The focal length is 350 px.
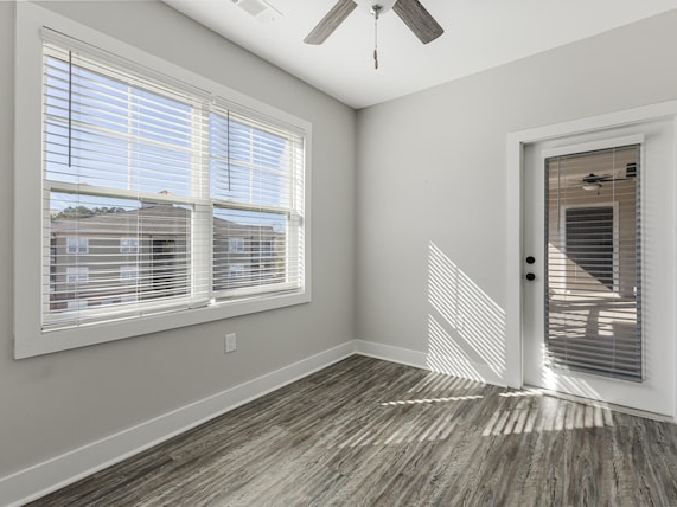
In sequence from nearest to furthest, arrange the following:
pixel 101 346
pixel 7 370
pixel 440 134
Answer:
pixel 7 370 < pixel 101 346 < pixel 440 134

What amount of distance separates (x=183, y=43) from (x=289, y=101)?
0.98 m

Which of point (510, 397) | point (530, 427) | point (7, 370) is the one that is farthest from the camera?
point (510, 397)

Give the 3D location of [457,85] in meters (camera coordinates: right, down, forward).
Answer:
(1.09, -1.54, 3.19)

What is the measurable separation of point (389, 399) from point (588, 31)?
3091 mm

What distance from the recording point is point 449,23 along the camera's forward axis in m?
2.38

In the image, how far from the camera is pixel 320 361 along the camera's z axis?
3.44 m

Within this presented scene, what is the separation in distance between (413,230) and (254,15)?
221 centimetres

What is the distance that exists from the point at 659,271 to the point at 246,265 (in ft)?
9.79

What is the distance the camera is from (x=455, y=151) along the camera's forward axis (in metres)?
3.21

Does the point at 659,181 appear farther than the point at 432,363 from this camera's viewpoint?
No

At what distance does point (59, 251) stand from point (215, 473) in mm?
1412

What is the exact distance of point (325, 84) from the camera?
3.30 m

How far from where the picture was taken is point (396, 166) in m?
3.61

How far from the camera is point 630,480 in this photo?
176 cm

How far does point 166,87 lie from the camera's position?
2254mm

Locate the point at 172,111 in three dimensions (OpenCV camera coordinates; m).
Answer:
(-1.08, -0.92, 2.31)

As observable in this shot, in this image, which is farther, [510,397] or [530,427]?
[510,397]

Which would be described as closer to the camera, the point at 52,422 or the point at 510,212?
the point at 52,422

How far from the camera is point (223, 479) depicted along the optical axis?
1.84 m

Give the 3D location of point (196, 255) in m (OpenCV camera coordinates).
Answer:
(-0.99, 0.01, 2.46)

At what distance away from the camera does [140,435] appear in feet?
6.86

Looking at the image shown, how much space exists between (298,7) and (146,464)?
2.87 m
